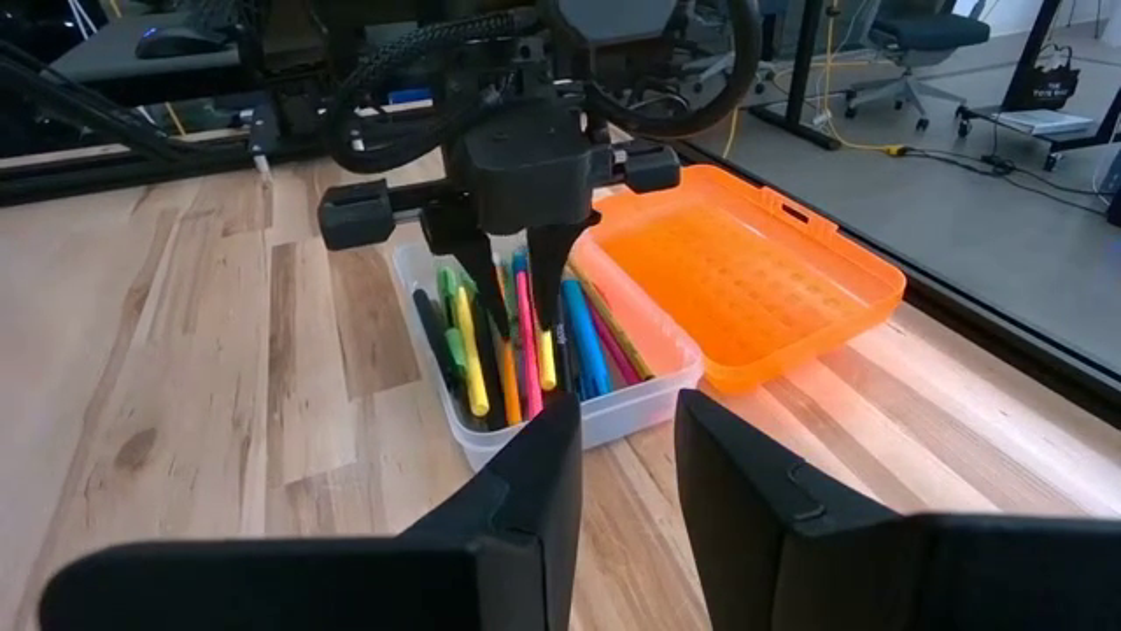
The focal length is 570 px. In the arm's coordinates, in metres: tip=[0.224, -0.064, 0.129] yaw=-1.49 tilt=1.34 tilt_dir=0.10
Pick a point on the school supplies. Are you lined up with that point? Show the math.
School supplies: pixel (510, 386)
Going straight down, the gripper lands: below the image
Gap right in the image ~ -0.052 m
Gap up in the image ~ 0.155 m
Image right, in the arm's axes = (cos(yaw), sin(yaw)) = (cos(-1.49), sin(-1.49)) = (0.081, -0.997)
Image up, in the arm's axes = (-sin(yaw), cos(yaw)) = (0.997, 0.081)
Move = gap right * image right + gap up * image up = -0.052 * (0.081, -0.997) + 0.155 * (0.997, 0.081) = (0.150, 0.064) m
Target = tip + move = (0.224, -0.064) + (0.150, 0.064) = (0.374, 0.000) m
Length of the move = sqrt(0.150**2 + 0.064**2) = 0.163 m
Lined up (within 0.02 m)? 0.163 >= 0.02, so no
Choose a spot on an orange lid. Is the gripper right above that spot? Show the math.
Orange lid: pixel (745, 288)
Going straight down, the gripper lands: below the image
Gap right in the image ~ 0.099 m
Gap up in the image ~ 0.249 m
Image right, in the arm's axes = (cos(yaw), sin(yaw)) = (cos(-1.49), sin(-1.49)) = (0.081, -0.997)
Image up, in the arm's axes = (-sin(yaw), cos(yaw)) = (0.997, 0.081)
Move = gap right * image right + gap up * image up = 0.099 * (0.081, -0.997) + 0.249 * (0.997, 0.081) = (0.256, -0.079) m
Target = tip + move = (0.224, -0.064) + (0.256, -0.079) = (0.480, -0.143) m
Length of the move = sqrt(0.256**2 + (-0.079)**2) = 0.268 m
Lined up (within 0.02 m)? 0.268 >= 0.02, so no
